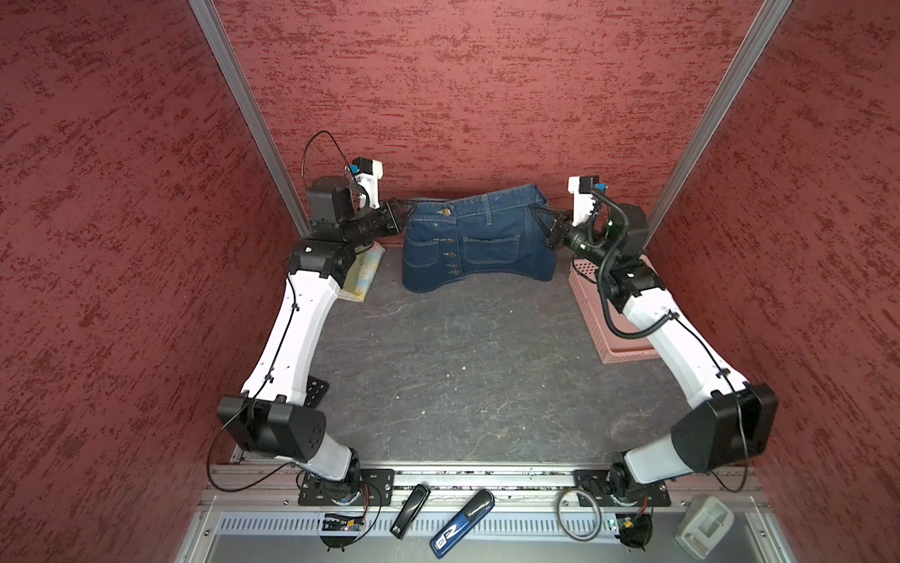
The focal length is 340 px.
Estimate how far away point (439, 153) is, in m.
0.981
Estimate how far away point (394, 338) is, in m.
1.017
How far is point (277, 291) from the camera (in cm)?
104.0
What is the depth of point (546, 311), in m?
1.061
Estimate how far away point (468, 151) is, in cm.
97.5
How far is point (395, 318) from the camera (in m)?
1.043
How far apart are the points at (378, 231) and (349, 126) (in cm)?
47.3
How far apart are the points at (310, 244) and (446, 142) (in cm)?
58.4
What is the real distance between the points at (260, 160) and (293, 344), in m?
0.748
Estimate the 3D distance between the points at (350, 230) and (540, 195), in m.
0.388
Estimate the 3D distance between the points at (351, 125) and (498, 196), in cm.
49.5
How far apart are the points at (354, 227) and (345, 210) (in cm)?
5.4
